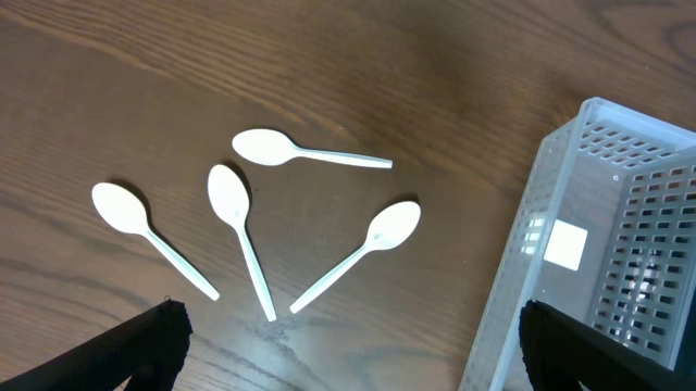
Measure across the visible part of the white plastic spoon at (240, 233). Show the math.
Real span ≈ 17.0 cm
Opposite edges: (218, 165), (270, 320)
Span in pixels = √((270 − 218)² + (320 − 165)²) = 163 px
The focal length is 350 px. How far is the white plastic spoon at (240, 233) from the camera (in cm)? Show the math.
Depth = focal length × real span / span in pixels = 350 × 17.0 / 163 = 36.5 cm
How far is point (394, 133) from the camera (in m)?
0.387
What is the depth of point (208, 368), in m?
0.355
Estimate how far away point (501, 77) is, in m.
0.397
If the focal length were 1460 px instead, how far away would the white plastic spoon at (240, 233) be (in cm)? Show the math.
Depth = focal length × real span / span in pixels = 1460 × 17.0 / 163 = 152.3 cm
